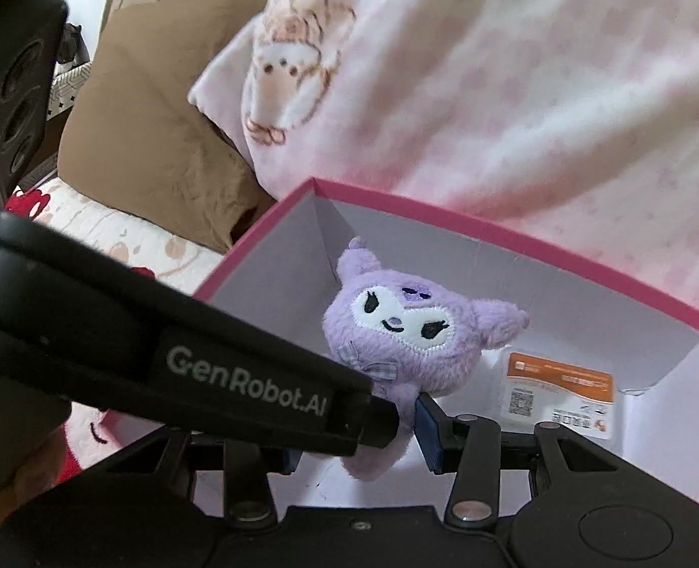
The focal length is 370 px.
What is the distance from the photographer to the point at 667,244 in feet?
0.569

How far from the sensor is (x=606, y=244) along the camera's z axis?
20.2 cm

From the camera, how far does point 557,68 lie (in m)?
0.172

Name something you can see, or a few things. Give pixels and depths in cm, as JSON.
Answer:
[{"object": "orange label", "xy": [556, 392], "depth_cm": 20.5}]

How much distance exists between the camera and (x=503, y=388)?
21.4 cm

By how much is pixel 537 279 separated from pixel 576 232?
0.049 meters

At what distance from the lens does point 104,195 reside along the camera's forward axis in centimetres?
45.6

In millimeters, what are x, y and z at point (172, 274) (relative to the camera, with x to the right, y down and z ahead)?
(-182, -13, 356)

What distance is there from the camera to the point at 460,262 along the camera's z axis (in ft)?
0.759

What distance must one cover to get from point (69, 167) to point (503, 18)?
692mm

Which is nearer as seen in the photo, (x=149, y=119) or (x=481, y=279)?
(x=481, y=279)

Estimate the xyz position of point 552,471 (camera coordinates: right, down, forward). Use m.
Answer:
(0.041, 0.037, 0.061)

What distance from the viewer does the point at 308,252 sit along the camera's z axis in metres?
0.279

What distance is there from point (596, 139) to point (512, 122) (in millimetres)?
54

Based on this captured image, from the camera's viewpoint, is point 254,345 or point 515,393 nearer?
point 254,345

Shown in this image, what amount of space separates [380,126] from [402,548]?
0.246 meters

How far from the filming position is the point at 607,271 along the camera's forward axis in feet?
0.565

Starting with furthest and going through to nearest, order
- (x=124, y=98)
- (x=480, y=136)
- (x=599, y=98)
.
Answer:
(x=124, y=98)
(x=480, y=136)
(x=599, y=98)
